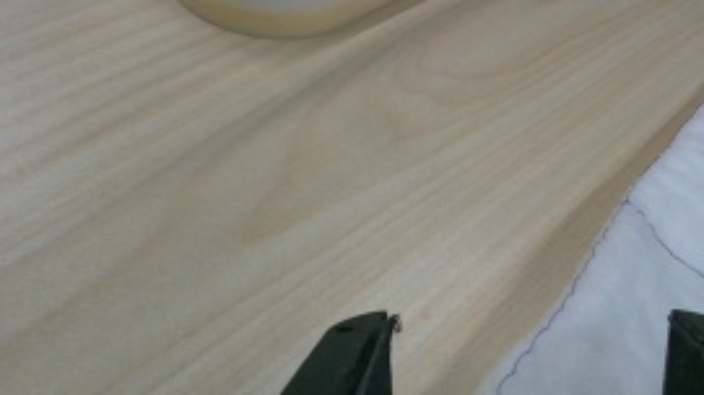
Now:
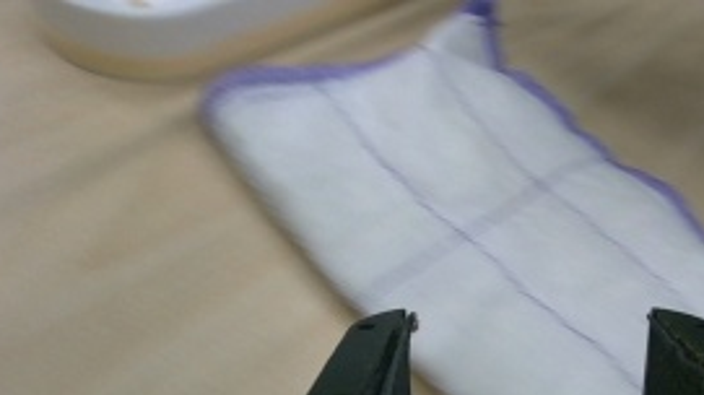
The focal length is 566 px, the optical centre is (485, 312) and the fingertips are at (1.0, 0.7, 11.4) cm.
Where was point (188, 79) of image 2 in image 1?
[324, 32]
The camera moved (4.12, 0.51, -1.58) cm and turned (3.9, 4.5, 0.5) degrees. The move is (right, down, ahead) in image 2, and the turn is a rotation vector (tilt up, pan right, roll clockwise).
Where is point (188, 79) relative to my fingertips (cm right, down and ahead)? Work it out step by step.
Match in image 1: (324, 32)
Lens distortion: small
With the camera's turn undone = (324, 32) rotated by (-3.9, -4.5, -0.5) degrees = (278, 74)
Shift in x = 278 - 188 = 90 px
Pixels from centre = 278 - 485 = -207 px
Depth = (focal length * move right - pixels from centre * move ahead) / shift = (566 * 4.12 - (-207) * (-1.58)) / 90 = (2331.92 - 327.06) / 90 = 2004.86 / 90 = 22.3 cm
Right of the camera: about -11.9 cm
Down from the camera: about -9.2 cm
Offset = (right, down, depth) - fingertips = (-11.9, -9.2, 22.3) - (1.0, 0.7, 11.4) = (-12.9, -9.9, 10.9) cm
Would the fingertips close on that exact spot? no
